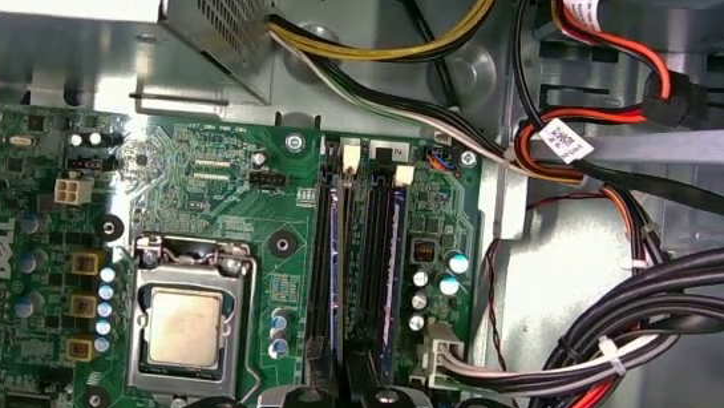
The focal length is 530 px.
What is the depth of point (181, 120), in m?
0.225
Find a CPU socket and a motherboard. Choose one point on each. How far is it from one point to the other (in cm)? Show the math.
CPU socket: at (193, 281), depth ~ 21.9 cm
Motherboard: at (118, 270), depth ~ 22.4 cm
Gap across the image ~ 3.3 cm
Depth gap = 22.4 - 21.9 = 0.5 cm
Distance = sqrt(gap across the image**2 + depth gap**2) = sqrt(3.3**2 + 0.5**2) = 3.3 cm
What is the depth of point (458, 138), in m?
0.213
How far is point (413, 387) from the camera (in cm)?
20.8
